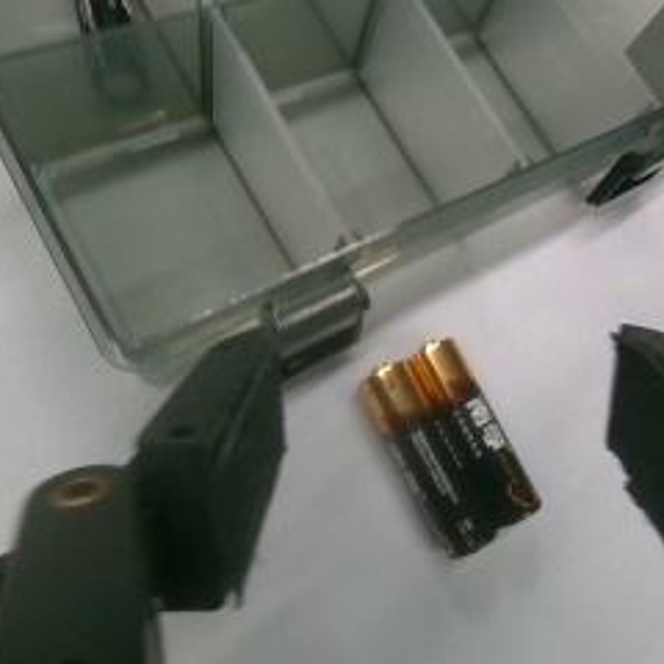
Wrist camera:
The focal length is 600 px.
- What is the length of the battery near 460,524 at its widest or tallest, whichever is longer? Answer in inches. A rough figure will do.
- 2 inches.
